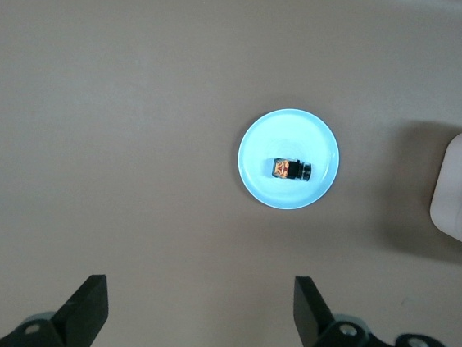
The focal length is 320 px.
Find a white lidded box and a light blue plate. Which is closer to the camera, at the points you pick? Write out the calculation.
White lidded box: pixel (457, 186), depth: about 52.1 cm
Light blue plate: pixel (287, 130), depth: about 59.5 cm
Compare the depths: 52.1 < 59.5
Closer to the camera: white lidded box
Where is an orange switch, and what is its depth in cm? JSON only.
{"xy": [288, 169], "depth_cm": 57.4}
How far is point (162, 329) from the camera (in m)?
0.646
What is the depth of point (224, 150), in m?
0.607
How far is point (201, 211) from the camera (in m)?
0.619
